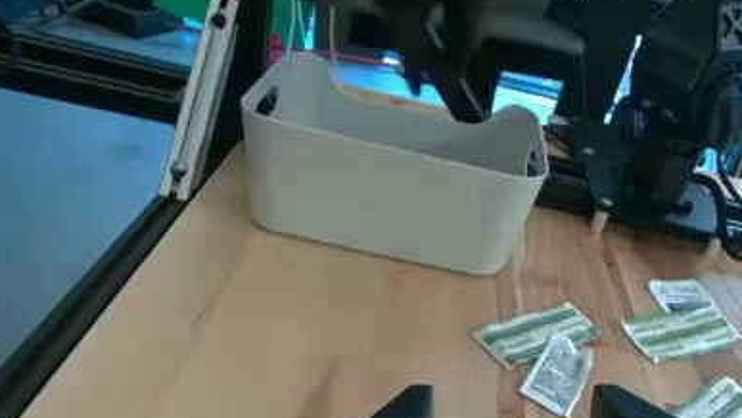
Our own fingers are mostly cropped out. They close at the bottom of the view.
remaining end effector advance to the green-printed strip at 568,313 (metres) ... 0.298
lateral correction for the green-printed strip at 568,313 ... right
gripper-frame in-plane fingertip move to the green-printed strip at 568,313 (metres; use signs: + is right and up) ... 0.062, -0.101
